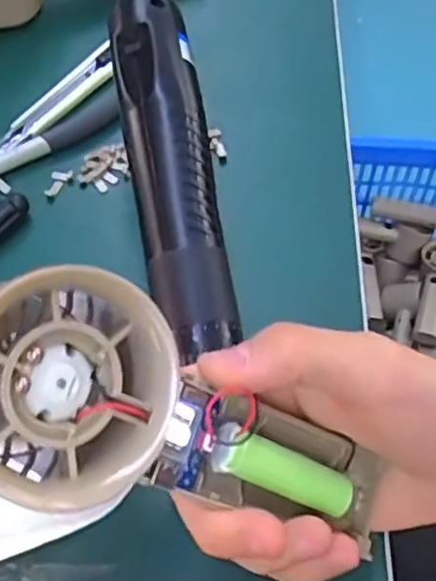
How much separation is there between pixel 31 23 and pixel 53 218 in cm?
14.9

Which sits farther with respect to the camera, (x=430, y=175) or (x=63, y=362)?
(x=430, y=175)

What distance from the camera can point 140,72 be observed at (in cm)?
30.5

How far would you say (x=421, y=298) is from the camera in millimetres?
926

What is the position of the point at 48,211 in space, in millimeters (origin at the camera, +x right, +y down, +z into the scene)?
(-88, -41, 353)

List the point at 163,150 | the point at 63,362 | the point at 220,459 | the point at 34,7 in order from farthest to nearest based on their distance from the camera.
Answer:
the point at 34,7
the point at 163,150
the point at 220,459
the point at 63,362

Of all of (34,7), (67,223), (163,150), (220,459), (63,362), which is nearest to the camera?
(63,362)

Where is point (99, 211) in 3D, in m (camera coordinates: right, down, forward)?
(-0.061, -0.041, 0.351)

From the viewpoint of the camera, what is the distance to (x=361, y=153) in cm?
91.5

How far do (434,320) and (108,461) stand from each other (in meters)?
0.80

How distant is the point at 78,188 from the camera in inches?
13.97

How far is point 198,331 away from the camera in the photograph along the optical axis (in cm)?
27.3

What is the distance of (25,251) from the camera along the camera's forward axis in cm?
34.6

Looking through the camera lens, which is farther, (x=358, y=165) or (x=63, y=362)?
(x=358, y=165)

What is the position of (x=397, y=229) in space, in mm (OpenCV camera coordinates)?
(250, -86, 960)

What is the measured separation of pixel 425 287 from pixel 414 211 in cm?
11.0

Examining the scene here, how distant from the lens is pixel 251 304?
2.668 ft

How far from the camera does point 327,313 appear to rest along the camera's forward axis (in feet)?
2.68

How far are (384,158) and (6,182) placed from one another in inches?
26.17

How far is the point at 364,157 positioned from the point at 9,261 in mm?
672

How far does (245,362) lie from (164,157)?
11.6 cm

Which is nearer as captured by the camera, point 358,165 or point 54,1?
point 54,1

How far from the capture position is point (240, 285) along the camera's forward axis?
79.8 centimetres
